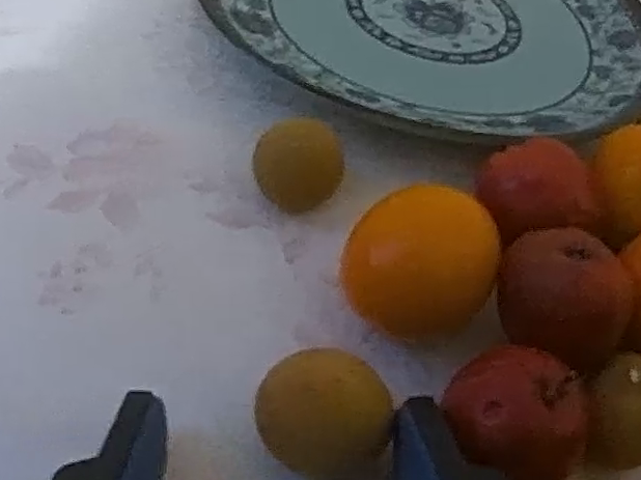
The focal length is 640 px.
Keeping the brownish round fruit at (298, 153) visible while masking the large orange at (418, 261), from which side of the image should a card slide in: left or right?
right
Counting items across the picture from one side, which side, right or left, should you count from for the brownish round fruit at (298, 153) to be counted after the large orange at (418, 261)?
right
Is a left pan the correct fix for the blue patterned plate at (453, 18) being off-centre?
no
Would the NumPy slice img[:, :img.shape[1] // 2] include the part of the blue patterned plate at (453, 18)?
no
